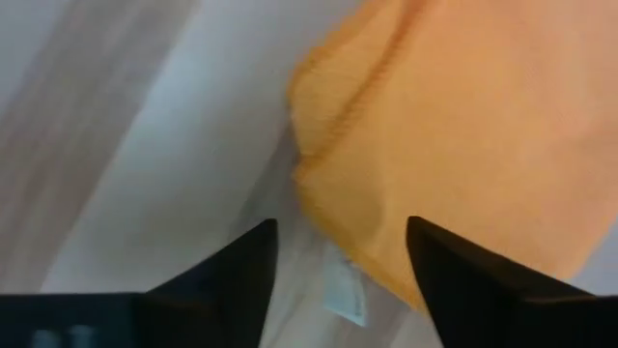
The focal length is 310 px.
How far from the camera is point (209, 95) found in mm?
103

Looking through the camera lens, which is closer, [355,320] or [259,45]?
[259,45]

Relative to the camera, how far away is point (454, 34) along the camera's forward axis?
0.402 ft

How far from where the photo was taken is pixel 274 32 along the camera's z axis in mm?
105

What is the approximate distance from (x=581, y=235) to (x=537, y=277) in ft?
0.433

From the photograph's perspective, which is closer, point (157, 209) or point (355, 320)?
point (157, 209)

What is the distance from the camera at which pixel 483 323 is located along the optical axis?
0.066 meters

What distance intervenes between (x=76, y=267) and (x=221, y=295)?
73 mm

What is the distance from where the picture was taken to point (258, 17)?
103mm

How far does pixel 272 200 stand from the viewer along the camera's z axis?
0.114 m

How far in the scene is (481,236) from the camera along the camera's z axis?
0.140 metres

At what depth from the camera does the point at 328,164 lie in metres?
0.113

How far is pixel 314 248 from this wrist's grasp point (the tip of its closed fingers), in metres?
0.018

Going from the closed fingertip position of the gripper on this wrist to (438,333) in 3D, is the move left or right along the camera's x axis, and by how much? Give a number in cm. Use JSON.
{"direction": "right", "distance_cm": 2.5}

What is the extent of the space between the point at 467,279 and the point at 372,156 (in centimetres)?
5.7

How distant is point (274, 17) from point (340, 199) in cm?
6.7

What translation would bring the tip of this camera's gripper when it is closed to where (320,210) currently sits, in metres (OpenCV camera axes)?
(-0.007, -0.007, 0.007)

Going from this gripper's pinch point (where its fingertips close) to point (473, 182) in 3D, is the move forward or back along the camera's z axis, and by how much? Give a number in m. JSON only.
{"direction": "forward", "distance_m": 0.023}

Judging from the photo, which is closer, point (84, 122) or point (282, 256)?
point (84, 122)

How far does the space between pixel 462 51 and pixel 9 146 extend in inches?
6.22

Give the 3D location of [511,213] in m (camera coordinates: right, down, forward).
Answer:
(0.093, 0.017, 0.144)

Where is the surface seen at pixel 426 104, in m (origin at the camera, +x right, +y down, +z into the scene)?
(0.045, -0.028, 0.122)

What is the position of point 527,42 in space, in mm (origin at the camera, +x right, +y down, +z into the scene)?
(92, -58, 132)

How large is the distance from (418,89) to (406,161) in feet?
0.093

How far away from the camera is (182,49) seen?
0.323ft
